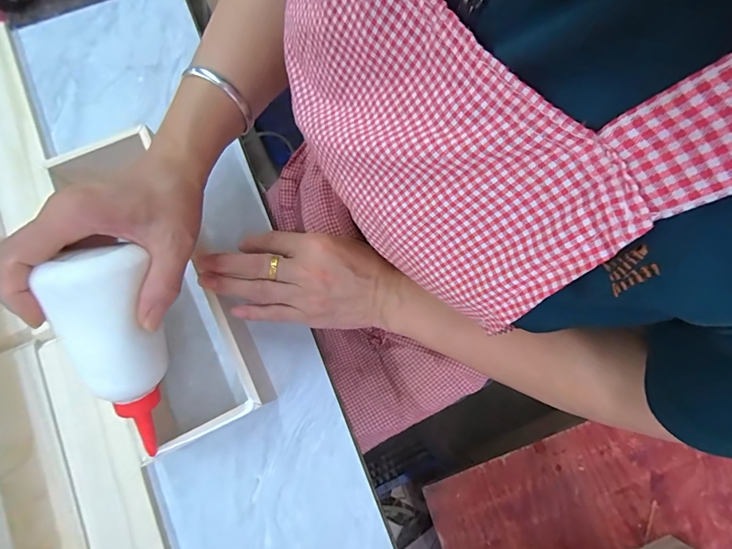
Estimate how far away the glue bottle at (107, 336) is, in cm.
24.9
